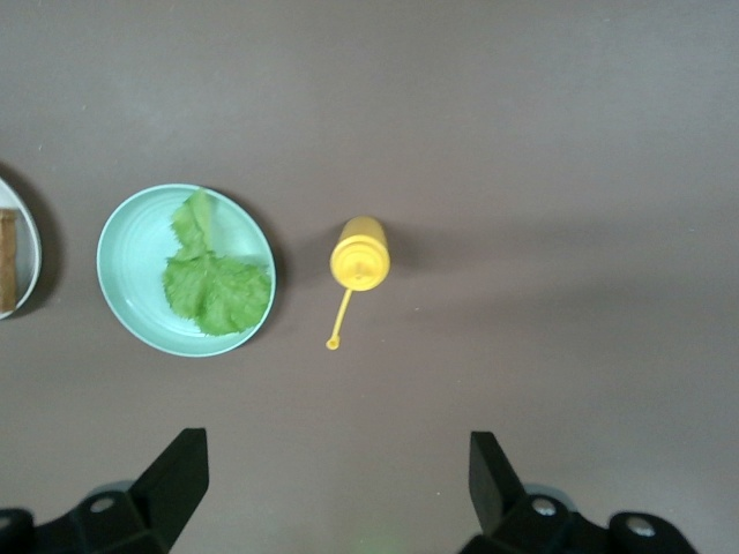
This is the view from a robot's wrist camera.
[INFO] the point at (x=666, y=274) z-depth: 510 mm
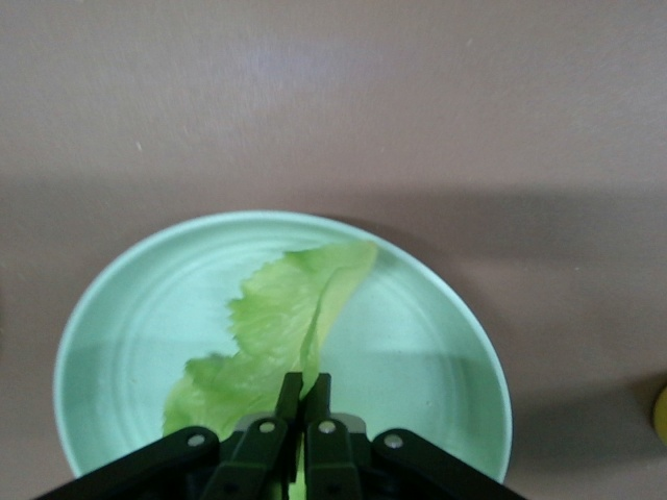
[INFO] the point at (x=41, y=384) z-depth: 210 mm
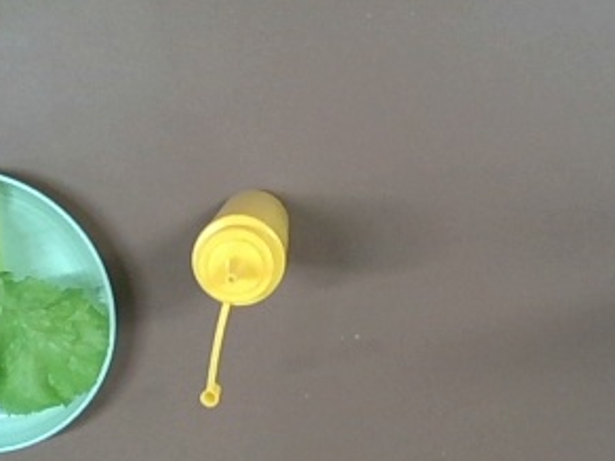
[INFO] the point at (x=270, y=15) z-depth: 537 mm
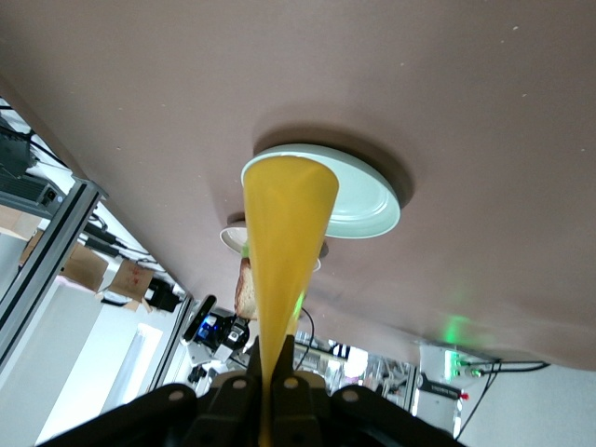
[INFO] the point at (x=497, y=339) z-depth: 871 mm
